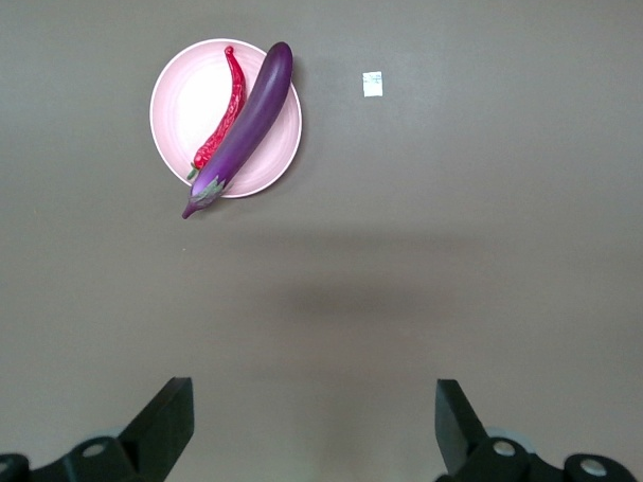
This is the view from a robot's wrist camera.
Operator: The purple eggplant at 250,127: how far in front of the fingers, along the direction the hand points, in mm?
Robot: 341 millimetres.
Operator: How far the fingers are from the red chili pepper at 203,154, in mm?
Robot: 436 millimetres.
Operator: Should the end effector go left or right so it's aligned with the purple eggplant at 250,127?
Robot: Left.
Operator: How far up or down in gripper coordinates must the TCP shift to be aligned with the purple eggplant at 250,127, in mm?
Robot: Up: 158 millimetres.
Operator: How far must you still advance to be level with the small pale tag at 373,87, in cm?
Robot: 39 centimetres.
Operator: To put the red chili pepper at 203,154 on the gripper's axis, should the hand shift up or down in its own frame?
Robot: Up.
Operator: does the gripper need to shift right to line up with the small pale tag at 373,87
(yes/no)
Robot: Yes.
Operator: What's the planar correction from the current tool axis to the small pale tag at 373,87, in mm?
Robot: Right: 50 millimetres / up: 217 millimetres.
